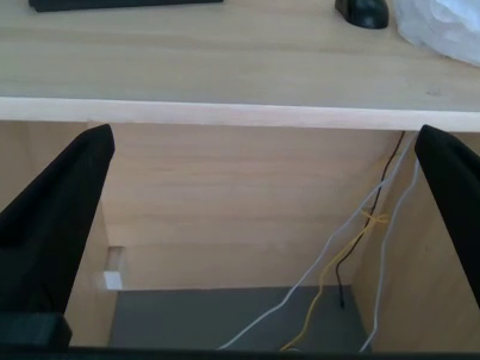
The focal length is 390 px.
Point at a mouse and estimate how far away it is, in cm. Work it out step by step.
Location: (360, 4)
Edges: (336, 8), (387, 8)
Apparent span = 387 - 336 = 51 px
Physical span ~ 6.0 cm
Depth = focal length * physical span / apparent span = 390 * 6.0 / 51 = 45.9 cm
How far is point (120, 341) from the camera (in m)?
1.066
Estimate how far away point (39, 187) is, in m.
0.095
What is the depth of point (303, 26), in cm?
43.1
